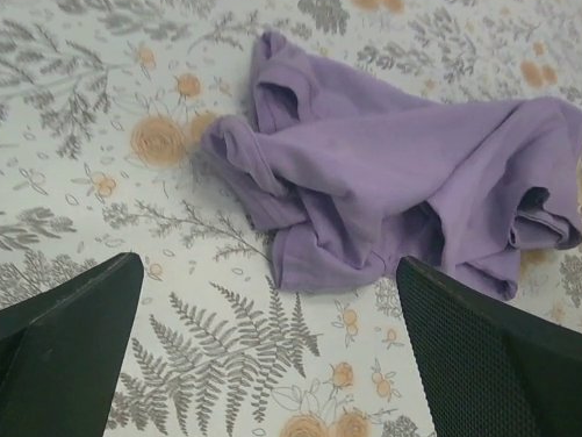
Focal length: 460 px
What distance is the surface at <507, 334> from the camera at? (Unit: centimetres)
~8.5 centimetres
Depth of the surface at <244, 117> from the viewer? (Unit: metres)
~0.365 metres
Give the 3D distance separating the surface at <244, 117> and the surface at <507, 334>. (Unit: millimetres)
~308 millimetres
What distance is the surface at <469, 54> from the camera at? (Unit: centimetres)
~53.5 centimetres
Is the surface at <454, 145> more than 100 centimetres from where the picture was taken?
no
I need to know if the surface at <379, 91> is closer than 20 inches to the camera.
yes
